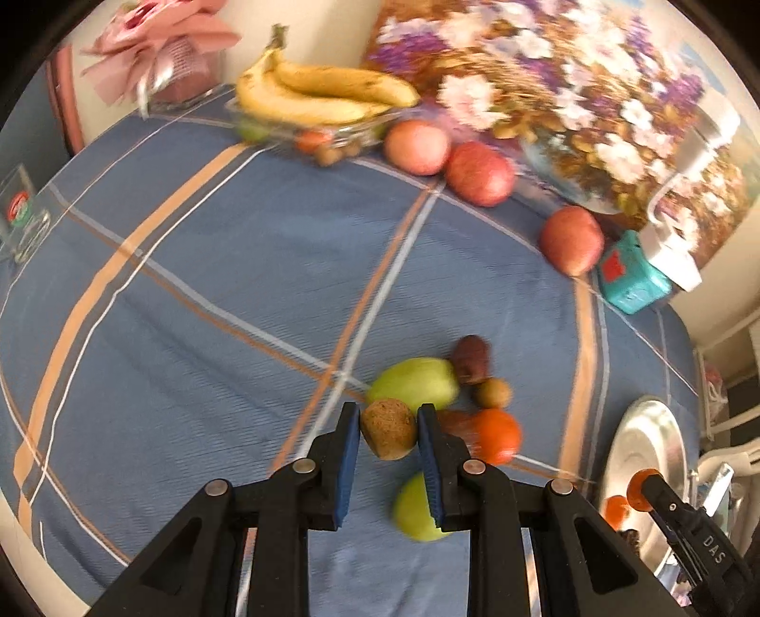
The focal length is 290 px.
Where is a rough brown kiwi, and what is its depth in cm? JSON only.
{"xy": [390, 434], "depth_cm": 11.0}
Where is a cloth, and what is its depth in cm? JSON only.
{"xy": [536, 411], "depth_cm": 20.6}
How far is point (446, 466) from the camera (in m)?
0.077
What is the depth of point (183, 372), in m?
0.158
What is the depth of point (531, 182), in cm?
30.5
